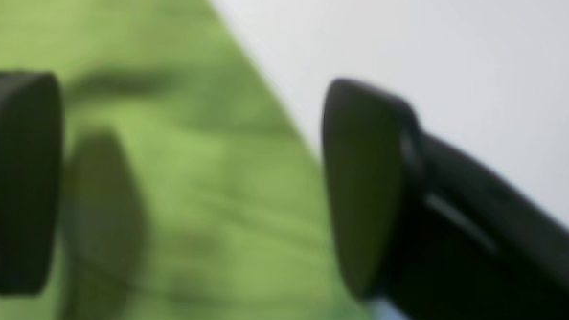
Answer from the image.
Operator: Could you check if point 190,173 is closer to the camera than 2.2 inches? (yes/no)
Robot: No
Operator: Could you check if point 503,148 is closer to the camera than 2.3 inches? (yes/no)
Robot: No
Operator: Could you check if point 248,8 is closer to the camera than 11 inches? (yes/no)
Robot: Yes
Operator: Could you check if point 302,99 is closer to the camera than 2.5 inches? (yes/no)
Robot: No
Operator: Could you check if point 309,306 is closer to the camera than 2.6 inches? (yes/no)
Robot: No
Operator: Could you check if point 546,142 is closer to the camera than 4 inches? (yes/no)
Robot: No
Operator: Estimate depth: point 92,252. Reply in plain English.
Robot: Point 92,252 appears at a camera distance of 4.9 inches.
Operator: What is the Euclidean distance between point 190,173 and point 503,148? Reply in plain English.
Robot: The actual distance between point 190,173 and point 503,148 is close to 3.0 inches.
